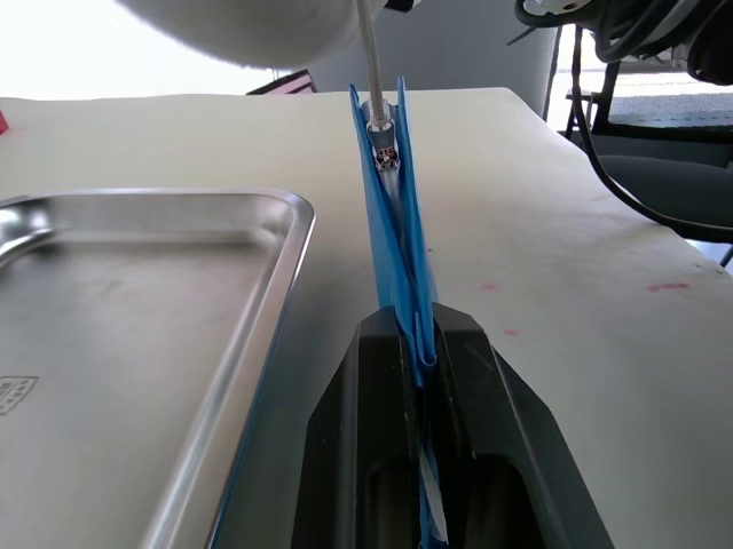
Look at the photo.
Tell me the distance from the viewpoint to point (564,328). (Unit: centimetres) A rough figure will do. Close to 21 cm.
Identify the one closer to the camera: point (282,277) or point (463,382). That's point (463,382).
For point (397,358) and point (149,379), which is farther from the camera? Point (149,379) is deeper.
